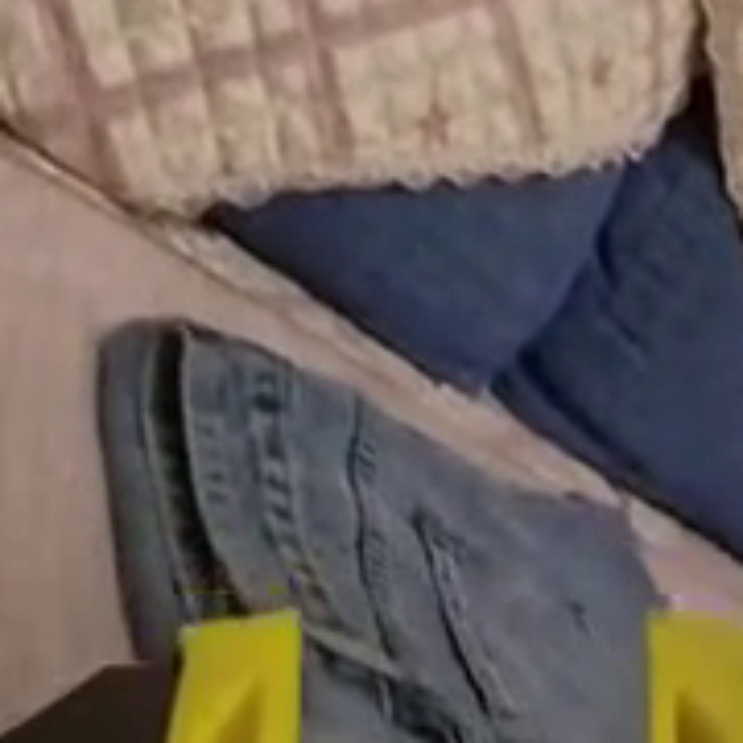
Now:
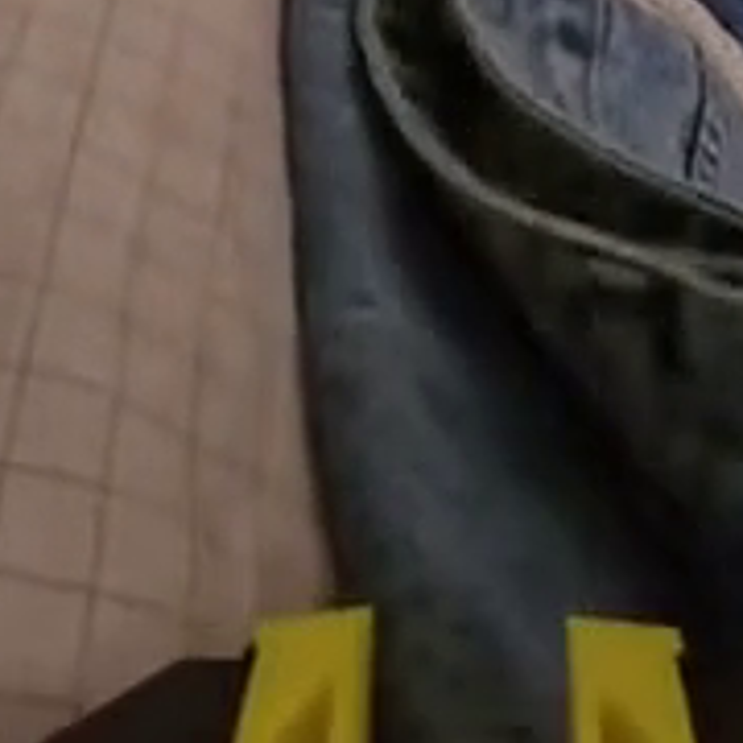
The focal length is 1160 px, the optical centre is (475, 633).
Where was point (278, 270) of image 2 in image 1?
[102, 541]
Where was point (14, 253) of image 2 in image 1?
out of view
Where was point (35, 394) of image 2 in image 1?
out of view
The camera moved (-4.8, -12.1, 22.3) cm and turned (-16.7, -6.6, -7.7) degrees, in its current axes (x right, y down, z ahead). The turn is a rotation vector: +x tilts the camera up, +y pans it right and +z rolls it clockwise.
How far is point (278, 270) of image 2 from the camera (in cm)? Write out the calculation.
Match in image 1: (102, 541)
Lens distortion: too large to triangulate
Estimated depth ≈ 27.5 cm
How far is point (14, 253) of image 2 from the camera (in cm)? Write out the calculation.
Match in image 1: out of view, so can't triangulate
Estimated depth ≈ 22.1 cm
